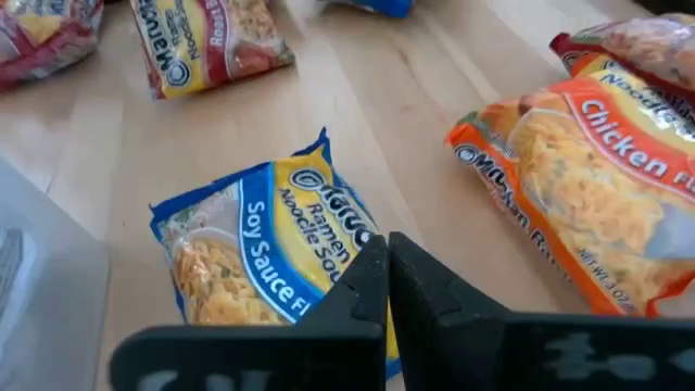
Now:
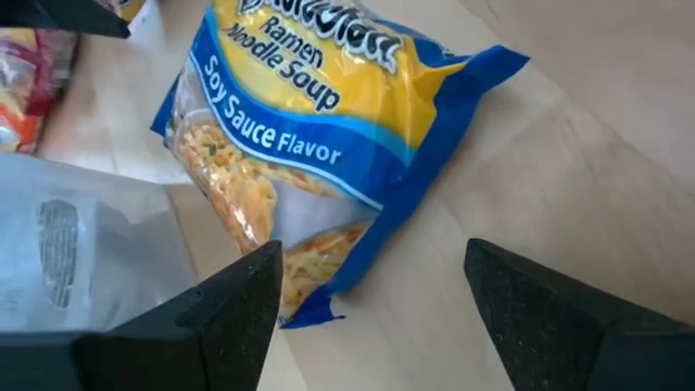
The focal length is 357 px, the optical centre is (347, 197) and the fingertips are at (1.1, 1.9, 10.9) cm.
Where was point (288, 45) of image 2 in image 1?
[324, 232]
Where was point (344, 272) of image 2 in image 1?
out of view
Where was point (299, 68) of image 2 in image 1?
[328, 255]
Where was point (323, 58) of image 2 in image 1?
[349, 258]
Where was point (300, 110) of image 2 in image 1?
[320, 287]
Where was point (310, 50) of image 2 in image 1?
[339, 247]
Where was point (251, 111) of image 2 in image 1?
[276, 263]
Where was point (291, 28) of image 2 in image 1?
[330, 222]
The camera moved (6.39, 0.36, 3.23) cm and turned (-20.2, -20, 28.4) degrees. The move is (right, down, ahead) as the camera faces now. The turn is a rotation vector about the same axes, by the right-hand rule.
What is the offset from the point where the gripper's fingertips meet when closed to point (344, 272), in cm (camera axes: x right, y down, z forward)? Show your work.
Same point in image 1: out of view, so can't triangulate
Estimated depth ≈ 11.8 cm
Right of the camera = (x − centre x) × depth / focal length = (344 − 347) × 11.8 / 357 = -0.1 cm
Down from the camera = (y − centre y) × depth / focal length = (272 − 197) × 11.8 / 357 = 2.5 cm
Offset = (right, down, depth) − fingertips = (-0.1, 2.5, 11.8) − (1.1, 1.9, 10.9) = (-1.2, 0.6, 0.9) cm
Between the fingers? maybe
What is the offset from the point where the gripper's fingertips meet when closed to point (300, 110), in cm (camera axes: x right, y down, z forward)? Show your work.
Same point in image 1: (320, 287)
Lens distortion: small
Corrected for the turn = (320, 287) rotated by (20.2, 20, -28.4) degrees = (459, 135)
Shift in x = 459 − 300 = 159 px
Pixels from centre = 459 − 347 = 112 px
Depth = (focal length × move right − pixels from centre × move ahead) / shift = (357 × 6.39 − 112 × 3.23) / 159 = (2281.23 − 361.76) / 159 = 1919.47 / 159 = 12.1 cm
Right of the camera = (x − centre x) × depth / focal length = (300 − 347) × 12.1 / 357 = -1.6 cm
Down from the camera = (y − centre y) × depth / focal length = (110 − 197) × 12.1 / 357 = -2.9 cm
Offset = (right, down, depth) − fingertips = (-1.6, -2.9, 12.1) − (1.1, 1.9, 10.9) = (-2.7, -4.8, 1.2) cm
Between the fingers? no
